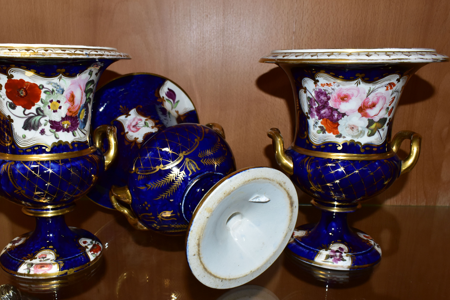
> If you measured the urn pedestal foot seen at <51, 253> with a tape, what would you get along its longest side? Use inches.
4
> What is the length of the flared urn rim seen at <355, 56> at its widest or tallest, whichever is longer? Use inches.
7
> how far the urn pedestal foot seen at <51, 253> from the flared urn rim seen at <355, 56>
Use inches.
15
